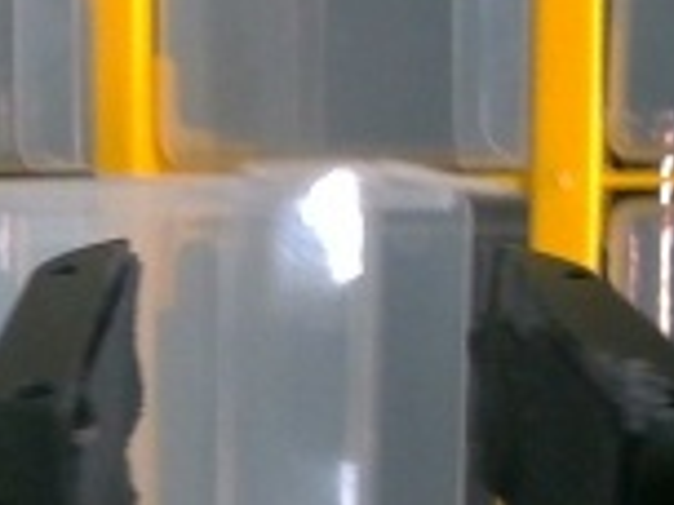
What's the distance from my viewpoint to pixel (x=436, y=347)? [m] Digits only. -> 0.177
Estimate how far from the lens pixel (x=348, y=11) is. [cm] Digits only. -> 20.3
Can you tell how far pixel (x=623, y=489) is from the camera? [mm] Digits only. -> 78
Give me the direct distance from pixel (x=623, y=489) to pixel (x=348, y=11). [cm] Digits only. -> 14.4
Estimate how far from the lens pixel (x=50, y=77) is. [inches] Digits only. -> 8.4
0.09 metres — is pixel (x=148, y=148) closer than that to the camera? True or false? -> false
